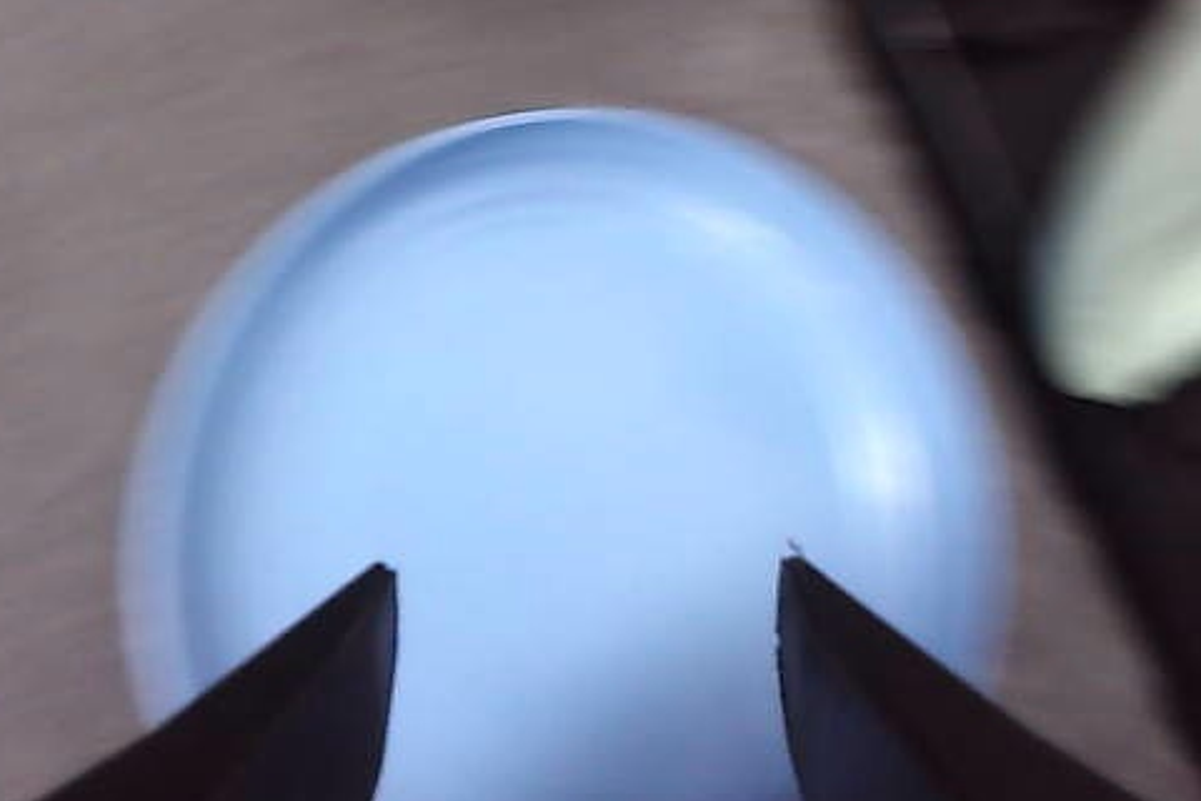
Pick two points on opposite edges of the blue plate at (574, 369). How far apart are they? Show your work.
True span ~ 23.0 cm
Edge pixels: (126, 521), (1004, 521)
Span in pixels = 1004 - 126 = 878 px
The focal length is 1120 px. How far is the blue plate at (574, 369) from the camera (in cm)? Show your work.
Distance from the camera = focal length * true span / span in pixels = 1120 * 23.0 / 878 = 29.3 cm
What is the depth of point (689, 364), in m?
0.298
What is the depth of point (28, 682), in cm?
23.6
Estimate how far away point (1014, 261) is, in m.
0.326
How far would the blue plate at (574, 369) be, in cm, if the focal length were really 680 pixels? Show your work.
Distance from the camera = focal length * true span / span in pixels = 680 * 23.0 / 878 = 17.8 cm
